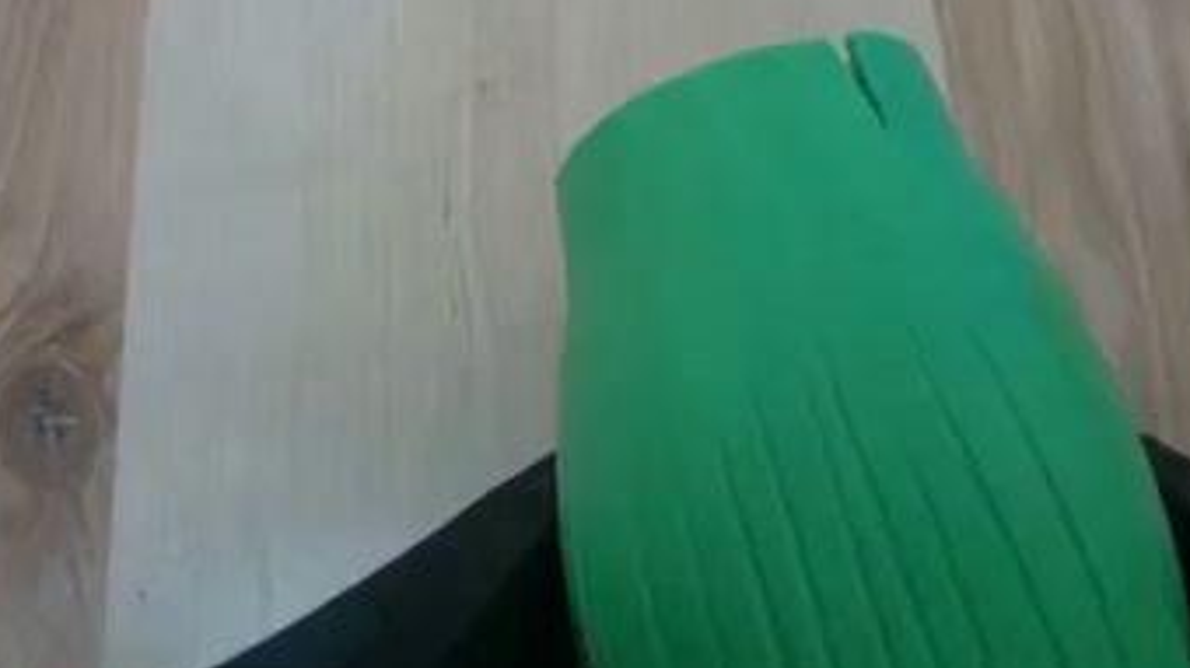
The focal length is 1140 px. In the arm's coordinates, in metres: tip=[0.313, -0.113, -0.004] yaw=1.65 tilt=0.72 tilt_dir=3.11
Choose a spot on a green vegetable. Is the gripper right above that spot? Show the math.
Green vegetable: at (883, 526)
Spot straight below the gripper: (854, 493)
Offset right in the picture ≈ -0.005 m, ignoring height (the point only appears right of the landing spot because of the viewpoint)
Offset up in the picture ≈ -0.010 m
Picture right, in the arm's axes = (cos(yaw), sin(yaw)) = (cos(1.65), sin(1.65)) = (-0.079, 0.997)
Picture up, in the arm's axes = (-sin(yaw), cos(yaw)) = (-0.997, -0.079)
Move = offset right · picture right + offset up · picture up = -0.005 · (-0.079, 0.997) + (-0.010) · (-0.997, -0.079) = (0.010, -0.004) m
Goal = tip + move = (0.313, -0.113) + (0.010, -0.004) = (0.323, -0.117) m
Length of the move = √(0.010² + (-0.004)²) = 0.011 m
Lined up (within 0.02 m)? 0.011 < 0.02, so yes
